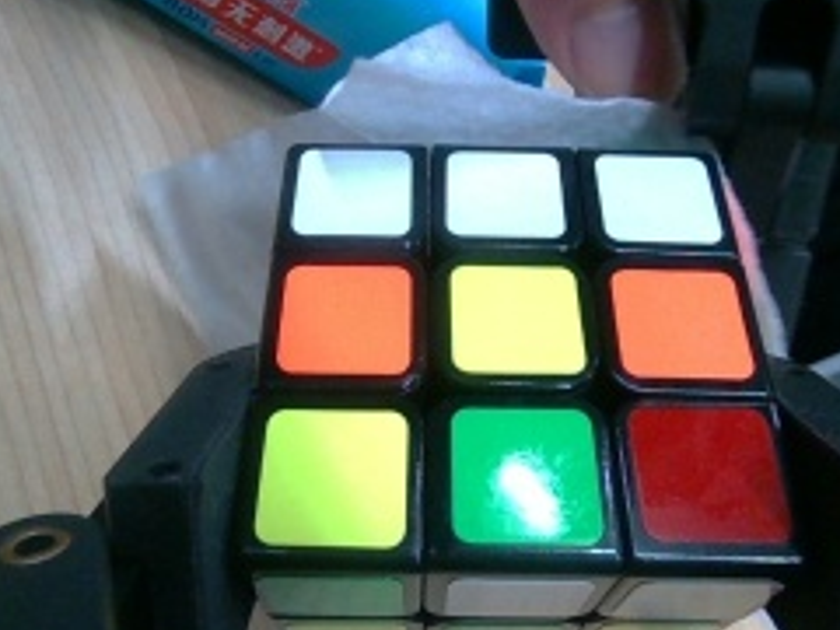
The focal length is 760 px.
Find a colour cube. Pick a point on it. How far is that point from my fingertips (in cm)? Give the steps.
Where the fingertips would meet: pixel (479, 411), depth ≈ 11.2 cm
Colour cube: pixel (516, 509), depth ≈ 7.4 cm
Ahead = object depth - fingertip depth = 7.4 - 11.2 = -3.8 cm
Right of the fingertips ≈ 0.1 cm
Down from the fingertips ≈ 0.7 cm
Total distance = sqrt(ahead^2 + right^2 + down^2) = sqrt((-3.8)^2 + 0.1^2 + 0.7^2) = 3.9 cm
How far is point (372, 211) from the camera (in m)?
0.090
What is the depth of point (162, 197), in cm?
19.8
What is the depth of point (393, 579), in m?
0.074
